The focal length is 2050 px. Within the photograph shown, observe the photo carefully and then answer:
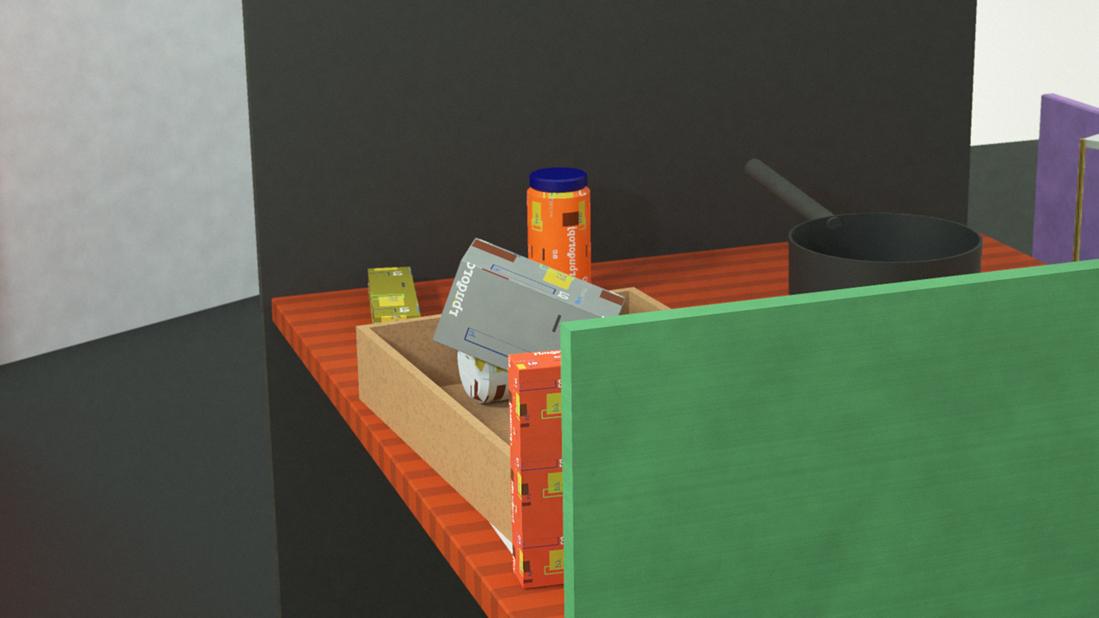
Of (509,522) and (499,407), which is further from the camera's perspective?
(499,407)

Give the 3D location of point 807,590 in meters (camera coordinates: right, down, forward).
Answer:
(0.178, 0.195, 1.419)

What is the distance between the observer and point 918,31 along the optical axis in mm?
2538

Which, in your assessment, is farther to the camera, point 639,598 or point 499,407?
point 499,407

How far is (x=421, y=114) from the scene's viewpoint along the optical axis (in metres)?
2.358

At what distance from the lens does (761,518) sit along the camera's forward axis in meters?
1.391

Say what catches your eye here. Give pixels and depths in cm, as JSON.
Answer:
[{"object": "jar", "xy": [560, 220], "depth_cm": 226.8}]

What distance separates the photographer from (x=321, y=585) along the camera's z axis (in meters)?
2.480

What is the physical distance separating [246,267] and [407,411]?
3719 mm

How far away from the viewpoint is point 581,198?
227.2cm

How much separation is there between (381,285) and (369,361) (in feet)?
1.021

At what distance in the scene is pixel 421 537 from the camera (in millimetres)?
2506

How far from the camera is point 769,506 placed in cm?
139.0

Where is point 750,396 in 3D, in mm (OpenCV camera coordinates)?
(134, 58, 1362)

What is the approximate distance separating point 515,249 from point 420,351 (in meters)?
0.442

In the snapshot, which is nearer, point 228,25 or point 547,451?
point 547,451

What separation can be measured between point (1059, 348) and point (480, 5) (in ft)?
3.537

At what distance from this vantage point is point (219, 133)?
17.661ft
